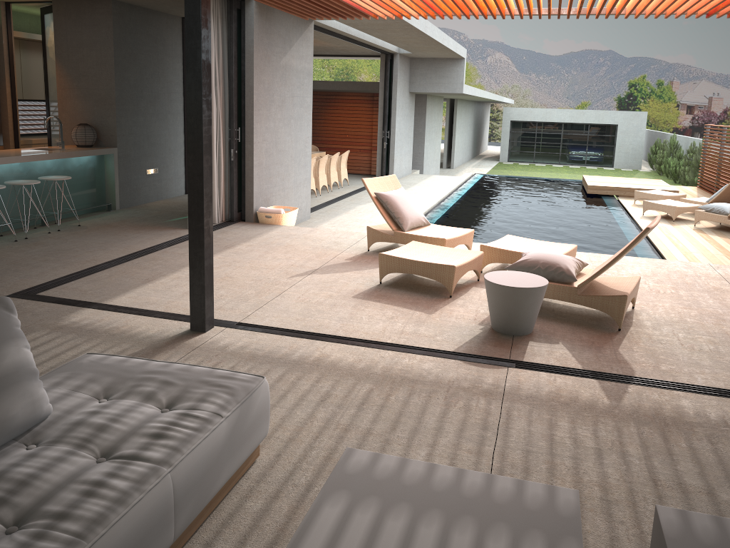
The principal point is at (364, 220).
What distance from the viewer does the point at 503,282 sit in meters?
4.64

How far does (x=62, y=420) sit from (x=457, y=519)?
153cm

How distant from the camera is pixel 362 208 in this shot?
1204cm

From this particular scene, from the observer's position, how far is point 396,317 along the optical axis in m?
4.99

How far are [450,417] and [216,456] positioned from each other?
1406 millimetres

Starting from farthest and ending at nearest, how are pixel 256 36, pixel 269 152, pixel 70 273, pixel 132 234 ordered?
1. pixel 269 152
2. pixel 256 36
3. pixel 132 234
4. pixel 70 273

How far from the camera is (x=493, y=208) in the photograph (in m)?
12.6

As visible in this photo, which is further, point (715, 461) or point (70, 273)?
point (70, 273)

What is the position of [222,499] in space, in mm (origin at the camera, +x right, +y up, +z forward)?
(-588, -1148, 2604)

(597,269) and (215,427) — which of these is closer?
(215,427)

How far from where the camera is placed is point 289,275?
239 inches

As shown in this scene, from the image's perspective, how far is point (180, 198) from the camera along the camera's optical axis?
10.5m

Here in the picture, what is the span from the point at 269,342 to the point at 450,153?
24.9 m

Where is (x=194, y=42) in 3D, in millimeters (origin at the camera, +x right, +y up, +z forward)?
(-1110, 1165, 4114)

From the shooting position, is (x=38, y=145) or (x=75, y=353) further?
(x=38, y=145)

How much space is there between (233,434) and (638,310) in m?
4.02

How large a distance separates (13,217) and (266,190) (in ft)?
10.4

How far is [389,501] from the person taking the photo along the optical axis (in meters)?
2.22

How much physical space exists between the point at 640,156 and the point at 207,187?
30.2m

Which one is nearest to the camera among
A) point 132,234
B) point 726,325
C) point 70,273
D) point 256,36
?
point 726,325

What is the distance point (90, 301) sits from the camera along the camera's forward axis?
5.12 metres

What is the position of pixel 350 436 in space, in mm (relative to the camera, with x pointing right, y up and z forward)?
(-73, -1069, 3133)

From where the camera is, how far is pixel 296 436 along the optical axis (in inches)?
123
